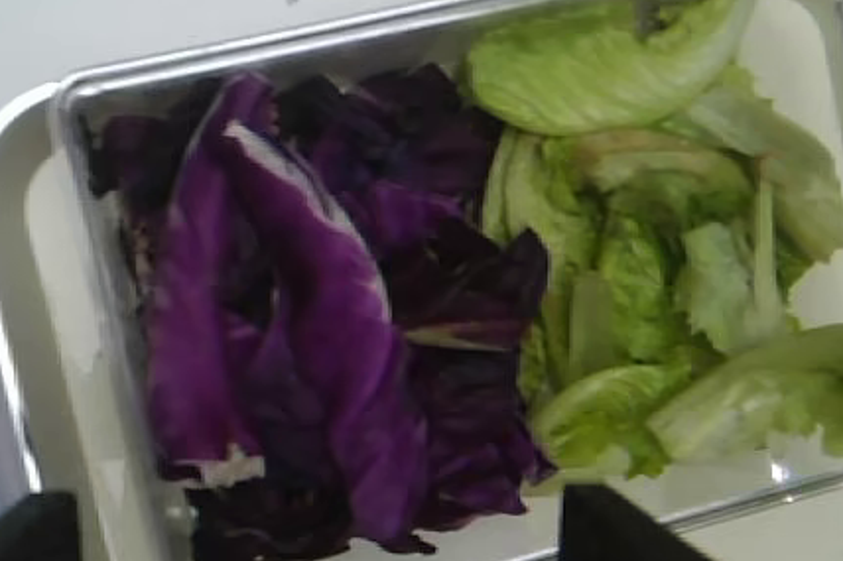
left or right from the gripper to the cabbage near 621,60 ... Right
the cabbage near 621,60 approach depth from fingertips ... 0.153 m
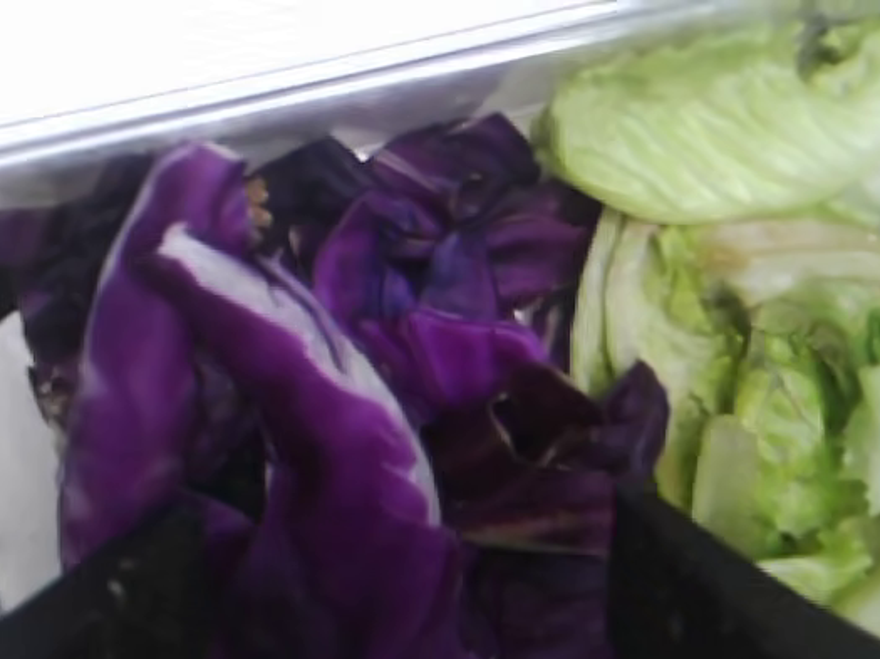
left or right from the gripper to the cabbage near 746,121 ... Right
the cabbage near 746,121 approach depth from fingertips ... 0.043 m
